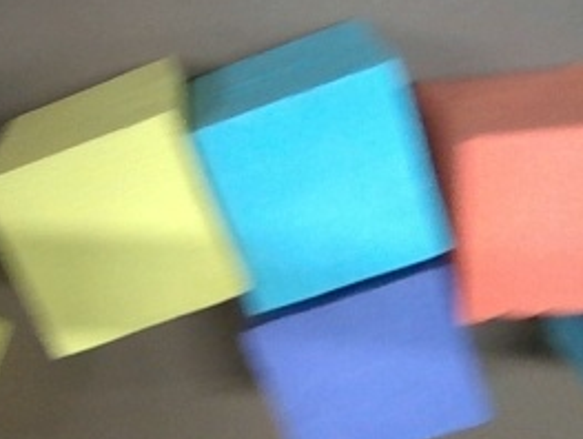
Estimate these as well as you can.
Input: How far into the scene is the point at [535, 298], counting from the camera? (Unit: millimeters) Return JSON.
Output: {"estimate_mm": 269}
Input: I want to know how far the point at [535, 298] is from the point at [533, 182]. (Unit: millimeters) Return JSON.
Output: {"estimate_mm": 37}
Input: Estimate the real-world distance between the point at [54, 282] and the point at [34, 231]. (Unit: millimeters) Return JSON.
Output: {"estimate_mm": 17}
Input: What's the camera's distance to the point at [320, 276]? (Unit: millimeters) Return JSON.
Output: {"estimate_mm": 258}
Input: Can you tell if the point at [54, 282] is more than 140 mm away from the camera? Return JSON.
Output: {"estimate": true}
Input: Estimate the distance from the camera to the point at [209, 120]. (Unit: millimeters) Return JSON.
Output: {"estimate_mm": 239}
